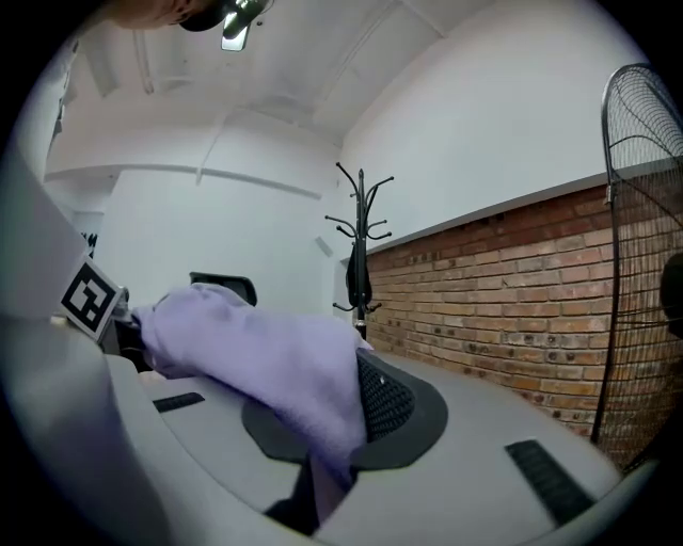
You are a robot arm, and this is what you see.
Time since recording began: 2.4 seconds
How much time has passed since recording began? 2.4 seconds
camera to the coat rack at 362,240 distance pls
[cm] 70
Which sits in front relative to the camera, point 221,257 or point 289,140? point 221,257
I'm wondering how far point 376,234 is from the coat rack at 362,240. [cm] 41
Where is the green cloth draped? The cloth is purple, draped over a dark object on the pale surface.
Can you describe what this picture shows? A wide-angle view of a white-walled room shows a light purple cloth draped over a dark object on a pale surface, with a black coat rack and a brick wall behind it.
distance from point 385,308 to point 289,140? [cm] 202
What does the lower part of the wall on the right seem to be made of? Brick
